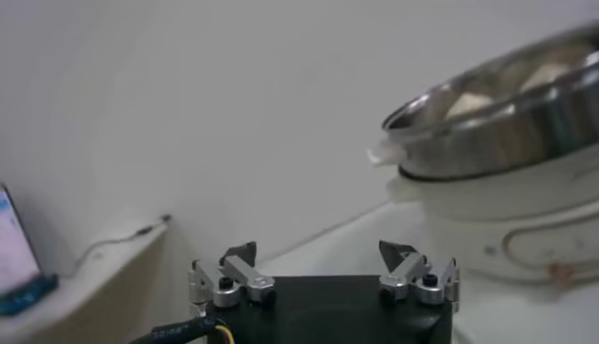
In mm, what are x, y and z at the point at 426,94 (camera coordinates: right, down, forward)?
(209, -135, 516)

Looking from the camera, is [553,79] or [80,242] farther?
[80,242]

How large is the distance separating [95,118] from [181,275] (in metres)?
0.432

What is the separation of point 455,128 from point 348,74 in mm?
419

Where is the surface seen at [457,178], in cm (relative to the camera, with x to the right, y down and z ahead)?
(17.0, 0.3, 33.6)

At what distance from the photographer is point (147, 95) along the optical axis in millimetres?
696

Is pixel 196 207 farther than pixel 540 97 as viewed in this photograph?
Yes

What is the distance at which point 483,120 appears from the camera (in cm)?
29.1

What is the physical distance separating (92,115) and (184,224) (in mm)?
331

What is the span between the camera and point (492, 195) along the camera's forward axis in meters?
0.319

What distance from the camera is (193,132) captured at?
2.341ft

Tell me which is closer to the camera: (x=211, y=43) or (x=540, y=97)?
(x=540, y=97)

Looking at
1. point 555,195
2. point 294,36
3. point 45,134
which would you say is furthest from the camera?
point 45,134

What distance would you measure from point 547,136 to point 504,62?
265 mm

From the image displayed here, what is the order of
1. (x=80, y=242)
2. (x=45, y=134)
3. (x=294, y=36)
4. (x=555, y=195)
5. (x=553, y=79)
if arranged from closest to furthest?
(x=553, y=79), (x=555, y=195), (x=294, y=36), (x=45, y=134), (x=80, y=242)

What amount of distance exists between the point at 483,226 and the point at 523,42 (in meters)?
0.552

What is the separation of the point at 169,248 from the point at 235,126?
0.352m

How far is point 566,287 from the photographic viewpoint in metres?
0.311

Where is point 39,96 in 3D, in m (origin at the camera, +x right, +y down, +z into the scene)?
(-0.603, -0.179, 0.698)

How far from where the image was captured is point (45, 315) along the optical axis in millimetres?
447

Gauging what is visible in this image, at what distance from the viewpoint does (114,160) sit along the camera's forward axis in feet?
2.389

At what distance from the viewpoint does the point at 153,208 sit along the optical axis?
2.469ft

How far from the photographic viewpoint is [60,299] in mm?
503
